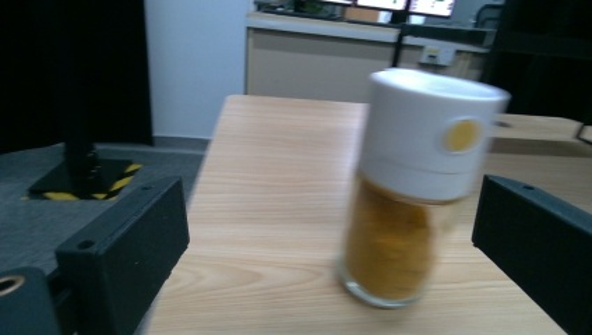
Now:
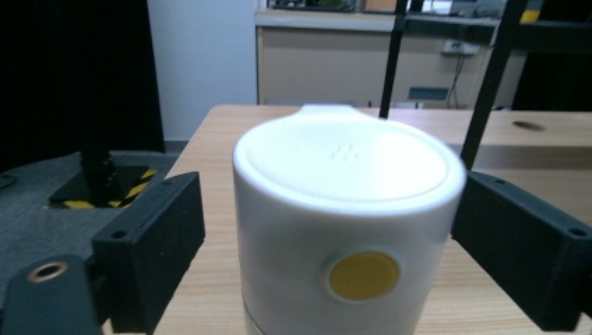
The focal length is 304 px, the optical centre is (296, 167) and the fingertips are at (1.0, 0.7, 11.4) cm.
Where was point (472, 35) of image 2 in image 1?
[472, 39]
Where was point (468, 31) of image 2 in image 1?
[468, 35]
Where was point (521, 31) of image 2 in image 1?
[511, 36]
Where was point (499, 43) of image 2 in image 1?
[496, 44]
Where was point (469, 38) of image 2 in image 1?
[470, 41]
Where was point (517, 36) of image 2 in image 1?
[508, 39]
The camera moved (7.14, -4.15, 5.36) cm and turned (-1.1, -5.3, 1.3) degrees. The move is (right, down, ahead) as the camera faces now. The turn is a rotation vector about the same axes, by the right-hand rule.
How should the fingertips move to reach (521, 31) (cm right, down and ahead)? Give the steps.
In image 1: (511, 36)
Lens distortion: small
With the camera's turn undone = (511, 36) rotated by (1.1, 5.3, -1.3) degrees = (555, 13)
Shift in x = 555 - 521 = 34 px
Pixels from centre = 555 - 296 = 259 px
Depth = (focal length * move right - pixels from centre * move ahead) / shift = (304 * 7.14 - 259 * 5.36) / 34 = (2170.56 - 1388.24) / 34 = 782.32 / 34 = 23.0 cm
Right of the camera: about 17.3 cm
Down from the camera: about -10.4 cm
Offset = (right, down, depth) - fingertips = (17.3, -10.4, 23.0) - (1.0, 0.7, 11.4) = (16.3, -11.1, 11.6) cm
If I closed now, would that point be between the fingertips? no
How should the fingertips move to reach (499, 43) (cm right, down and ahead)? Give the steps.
In image 1: (496, 44)
Lens distortion: small
With the camera's turn undone = (496, 44) rotated by (1.1, 5.3, -1.3) degrees = (538, 23)
Shift in x = 538 - 499 = 39 px
Pixels from centre = 538 - 296 = 242 px
Depth = (focal length * move right - pixels from centre * move ahead) / shift = (304 * 7.14 - 242 * 5.36) / 39 = (2170.56 - 1297.12) / 39 = 873.44 / 39 = 22.4 cm
Right of the camera: about 15.2 cm
Down from the camera: about -9.2 cm
Offset = (right, down, depth) - fingertips = (15.2, -9.2, 22.4) - (1.0, 0.7, 11.4) = (14.2, -9.9, 11.0) cm
If I closed now, would that point be between the fingertips? no
